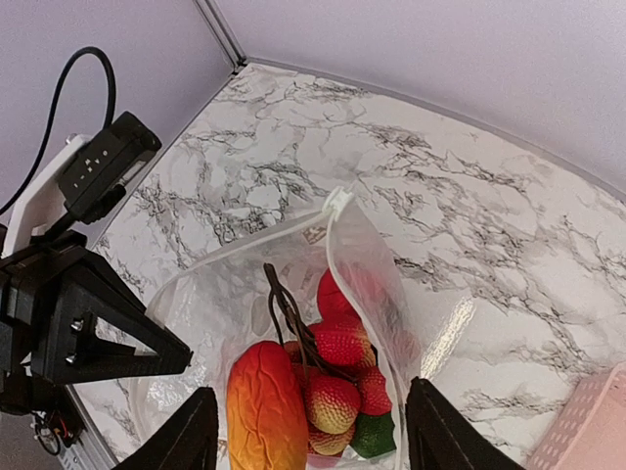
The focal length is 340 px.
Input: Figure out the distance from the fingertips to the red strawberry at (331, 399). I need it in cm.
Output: 10.9
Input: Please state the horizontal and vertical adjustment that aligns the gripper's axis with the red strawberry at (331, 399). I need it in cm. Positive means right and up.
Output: [1.5, -8.7]
